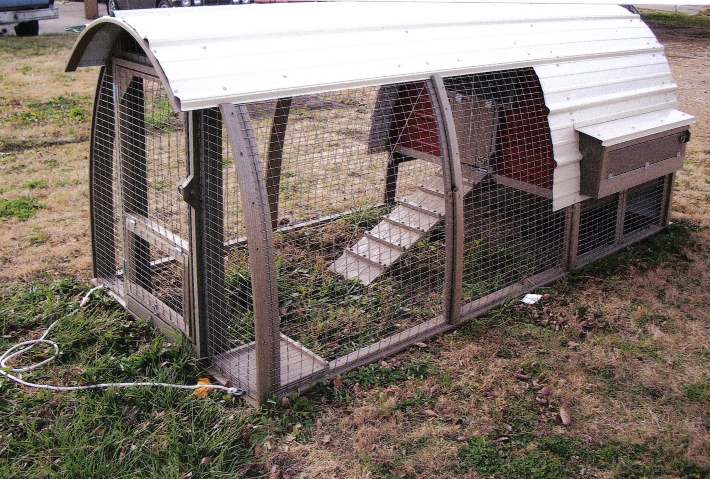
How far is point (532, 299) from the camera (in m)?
4.637
